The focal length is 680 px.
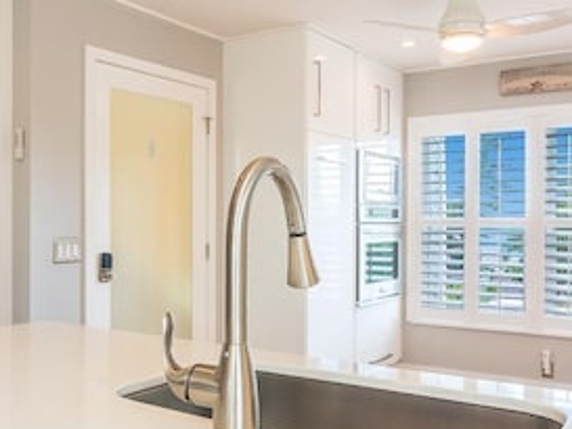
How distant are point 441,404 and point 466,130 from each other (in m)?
4.06

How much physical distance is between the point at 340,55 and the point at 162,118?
1287 mm

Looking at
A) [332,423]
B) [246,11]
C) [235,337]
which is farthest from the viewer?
[246,11]

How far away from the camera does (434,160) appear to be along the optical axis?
521cm

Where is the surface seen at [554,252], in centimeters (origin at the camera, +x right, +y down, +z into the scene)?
(184, 27, 474)

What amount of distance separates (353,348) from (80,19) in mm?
2640

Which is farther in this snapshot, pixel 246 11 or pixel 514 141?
pixel 514 141

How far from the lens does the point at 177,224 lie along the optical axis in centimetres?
400

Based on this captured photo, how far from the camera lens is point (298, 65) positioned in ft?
13.5

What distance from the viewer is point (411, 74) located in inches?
208

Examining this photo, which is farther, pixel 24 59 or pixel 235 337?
pixel 24 59

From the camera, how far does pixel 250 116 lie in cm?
430

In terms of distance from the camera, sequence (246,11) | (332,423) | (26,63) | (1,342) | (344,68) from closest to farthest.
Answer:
1. (332,423)
2. (1,342)
3. (26,63)
4. (246,11)
5. (344,68)

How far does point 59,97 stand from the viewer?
128 inches

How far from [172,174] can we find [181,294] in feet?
2.32

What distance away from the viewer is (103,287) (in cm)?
345

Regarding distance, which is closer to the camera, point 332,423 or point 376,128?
point 332,423

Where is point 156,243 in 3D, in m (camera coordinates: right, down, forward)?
(-0.74, 0.17, 3.84)

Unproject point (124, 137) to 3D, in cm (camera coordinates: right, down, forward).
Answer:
(-87, -41, 365)

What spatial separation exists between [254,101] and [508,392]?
326cm

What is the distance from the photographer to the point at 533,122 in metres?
4.83

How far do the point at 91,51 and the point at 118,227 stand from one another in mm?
906

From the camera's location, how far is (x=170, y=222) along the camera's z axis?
13.0 ft
